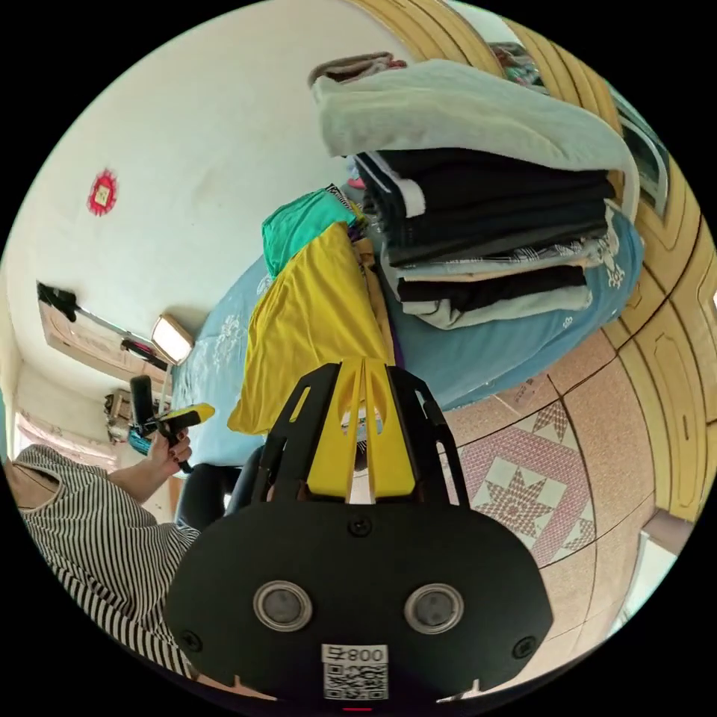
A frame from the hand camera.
<question>Checking: how far is pixel (471, 269) from my camera right now? A rough figure will do.</question>
<answer>23 centimetres.</answer>
<question>At what distance from the camera does pixel (410, 293) appear? A rough figure will do.</question>
<answer>28 centimetres.</answer>
<question>In terms of depth, which comes first from the camera: pixel (186, 259) or pixel (366, 249)?</question>
<answer>Pixel (366, 249).</answer>
